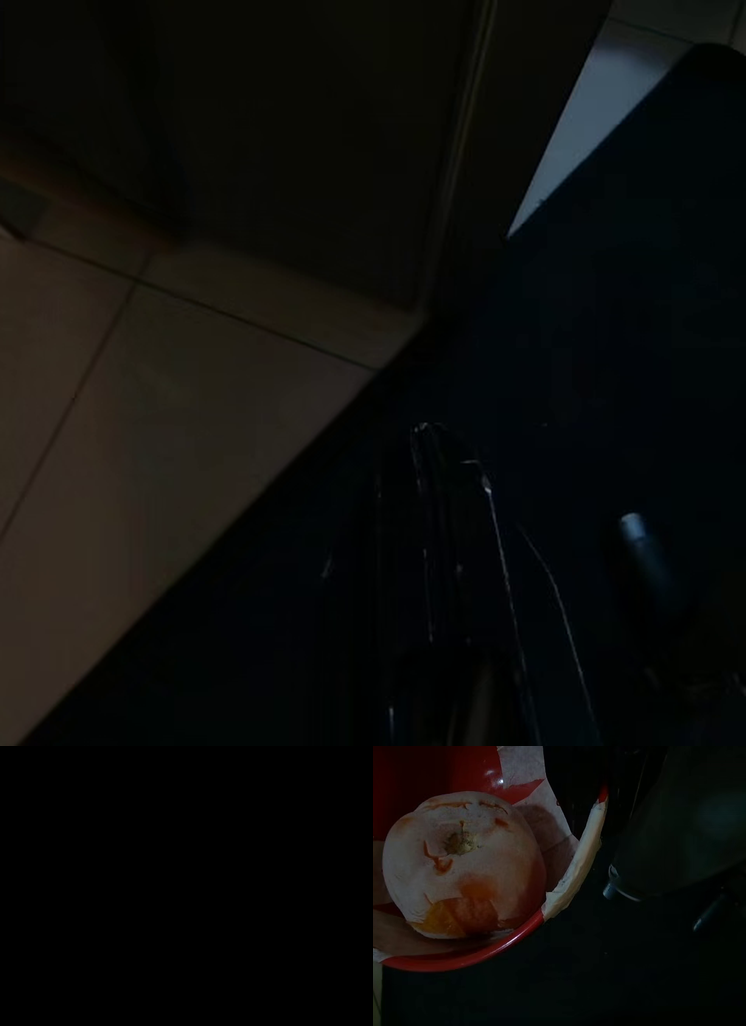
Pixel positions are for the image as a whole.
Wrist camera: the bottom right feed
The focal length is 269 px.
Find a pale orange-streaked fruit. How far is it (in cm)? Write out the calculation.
Position in the image: (463, 864)
Opposite edges: (384, 879), (539, 850)
Span in the image = √((539 − 384)² + (879 − 850)²) = 158 px
Physical span ≈ 6.0 cm
Distance = focal length × physical span / span in the image = 269 × 6.0 / 158 = 10.2 cm
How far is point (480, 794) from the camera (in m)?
0.116
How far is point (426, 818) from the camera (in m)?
0.106
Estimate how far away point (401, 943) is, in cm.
10.1
